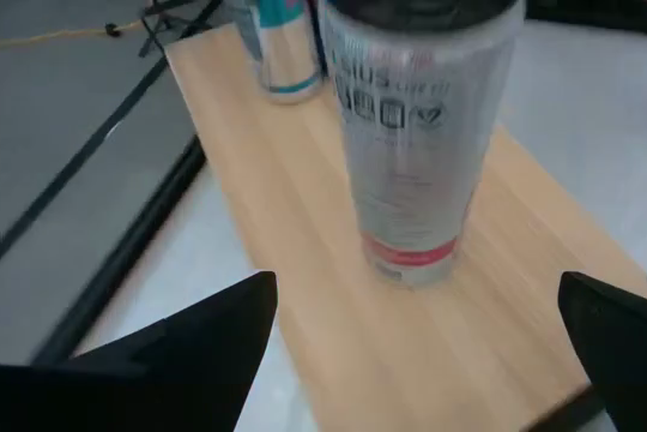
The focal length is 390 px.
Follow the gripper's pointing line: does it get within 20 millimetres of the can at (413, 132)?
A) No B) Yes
A
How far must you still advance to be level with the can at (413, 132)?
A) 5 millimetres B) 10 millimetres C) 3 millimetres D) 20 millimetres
D
